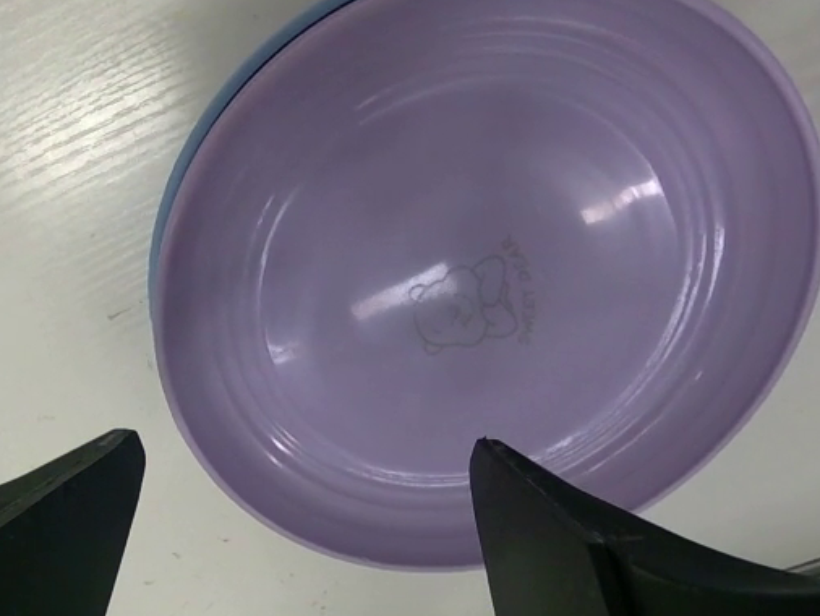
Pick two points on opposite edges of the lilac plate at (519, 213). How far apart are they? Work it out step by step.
Actual size ≈ 19.4 cm
Edge pixels: (153, 275), (819, 275)
Size in the image = 819 − 153 = 666 px
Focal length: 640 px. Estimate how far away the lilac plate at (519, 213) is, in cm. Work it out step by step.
Distance = focal length × actual size ÷ size in the image = 640 × 19.4 ÷ 666 = 18.6 cm
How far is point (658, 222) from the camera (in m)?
0.20
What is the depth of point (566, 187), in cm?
19.6
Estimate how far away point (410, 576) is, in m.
0.34
